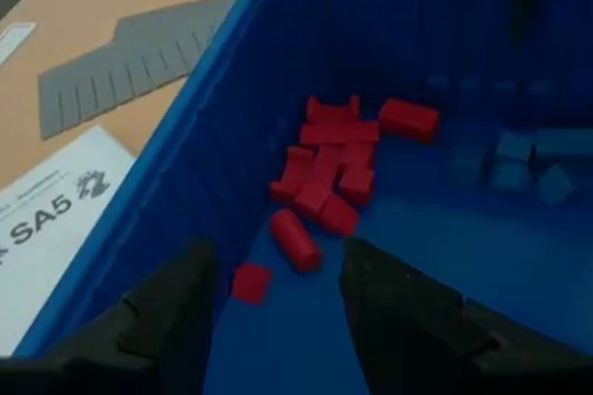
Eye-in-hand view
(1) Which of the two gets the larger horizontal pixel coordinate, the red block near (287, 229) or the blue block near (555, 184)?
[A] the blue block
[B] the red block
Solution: A
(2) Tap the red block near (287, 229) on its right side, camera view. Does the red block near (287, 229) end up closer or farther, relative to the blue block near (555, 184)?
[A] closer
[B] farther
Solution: B
